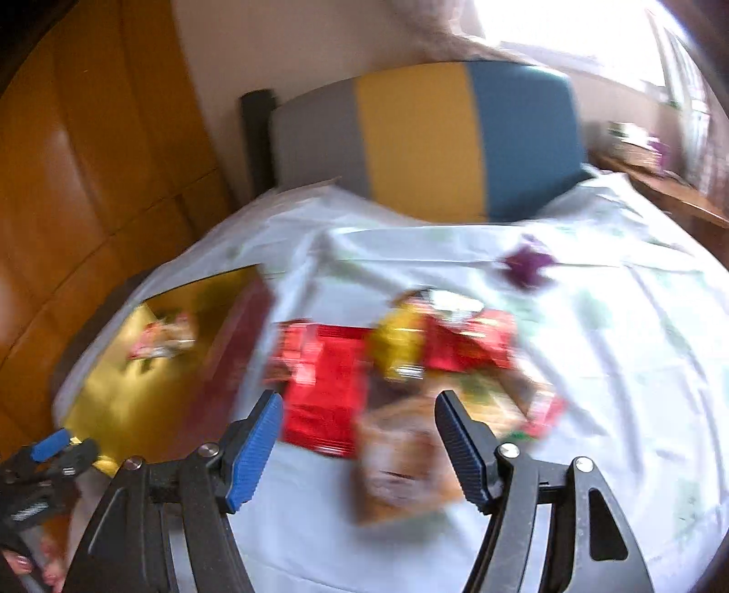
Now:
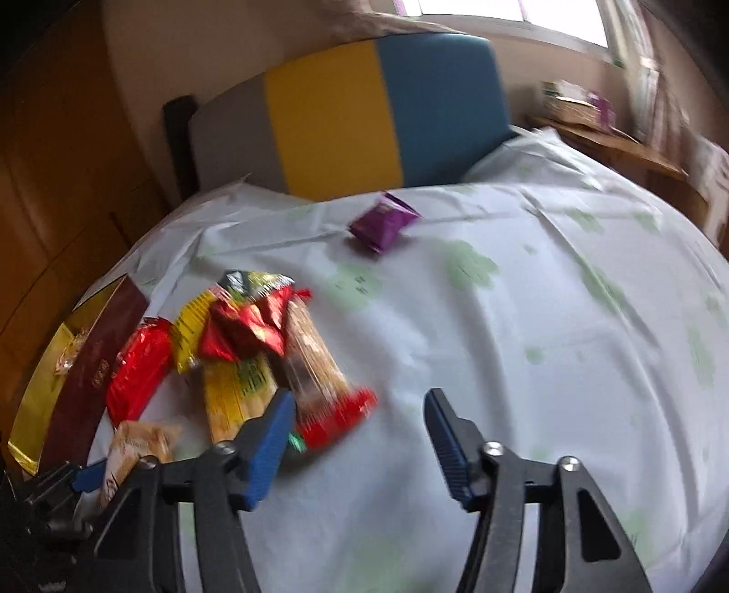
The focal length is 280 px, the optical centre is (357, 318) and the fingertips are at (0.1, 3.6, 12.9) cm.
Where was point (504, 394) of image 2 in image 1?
[628, 405]
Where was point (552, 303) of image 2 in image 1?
[645, 343]
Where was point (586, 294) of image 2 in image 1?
[663, 337]
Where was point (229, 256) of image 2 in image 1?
[379, 265]
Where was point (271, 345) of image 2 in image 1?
[498, 363]
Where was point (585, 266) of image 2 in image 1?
[662, 315]
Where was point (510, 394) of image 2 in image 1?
[631, 405]
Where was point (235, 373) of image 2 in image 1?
[458, 384]
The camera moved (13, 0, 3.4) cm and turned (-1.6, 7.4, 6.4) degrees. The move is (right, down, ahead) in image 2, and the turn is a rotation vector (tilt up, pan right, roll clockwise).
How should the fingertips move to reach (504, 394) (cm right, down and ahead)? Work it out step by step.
In image 1: (628, 405)
Lens distortion: too large to triangulate
Depth by eye: about 13.6 cm
Right of the camera: about 8.2 cm
Down from the camera: about 4.2 cm
Offset = (right, down, depth) - fingertips = (8.2, 4.2, 13.6) - (0.1, 3.6, 12.9) = (8.1, 0.6, 0.7) cm
Between the fingers? no
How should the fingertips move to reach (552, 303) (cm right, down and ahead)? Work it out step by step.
In image 1: (645, 343)
Lens distortion: too large to triangulate
Depth by eye: about 16.8 cm
Right of the camera: about 14.3 cm
Down from the camera: about -1.1 cm
Offset = (right, down, depth) - fingertips = (14.3, -1.1, 16.8) - (0.1, 3.6, 12.9) = (14.2, -4.7, 3.9) cm
Between the fingers? no
